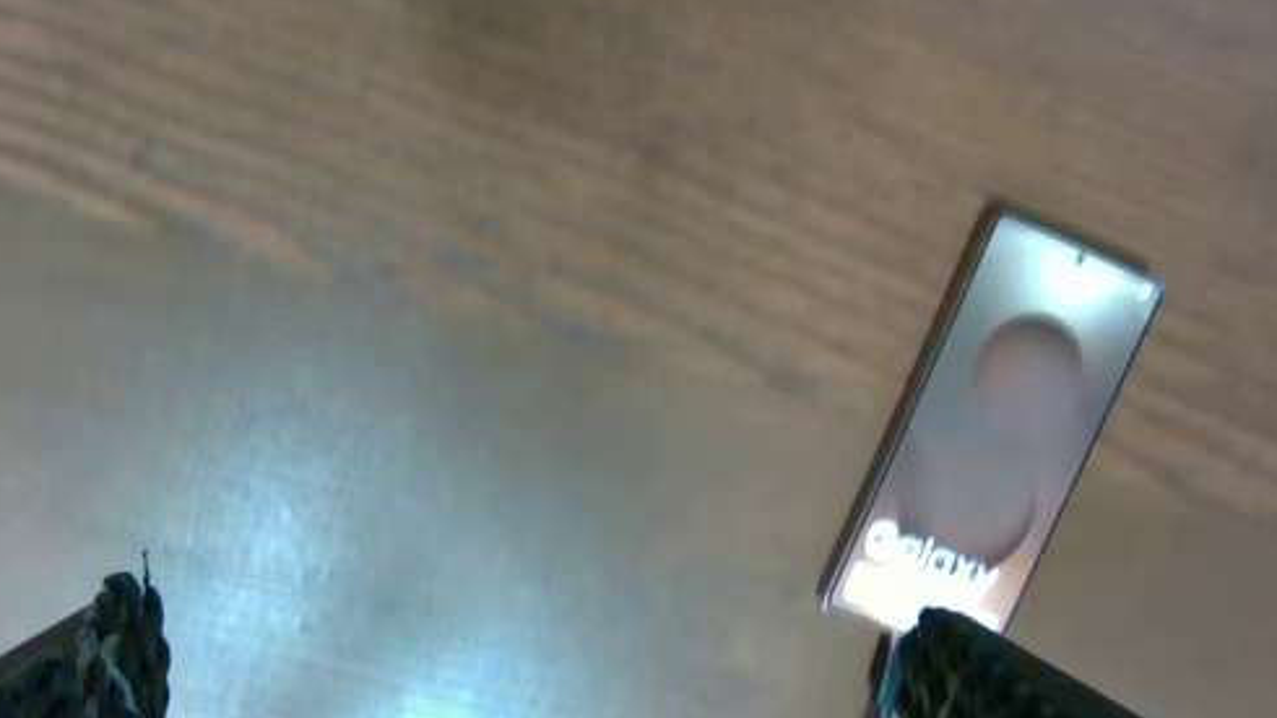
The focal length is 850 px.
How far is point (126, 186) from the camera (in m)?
0.278
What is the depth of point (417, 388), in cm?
29.9
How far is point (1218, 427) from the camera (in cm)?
34.1
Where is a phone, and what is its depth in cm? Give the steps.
Location: (1052, 300)
Opposite edges: (903, 629), (1079, 240)
Apparent size = √((1079 − 903)² + (629 − 240)²) = 427 px
True size ≈ 16.1 cm
Depth = focal length × true size / apparent size = 850 × 16.1 / 427 = 32.0 cm
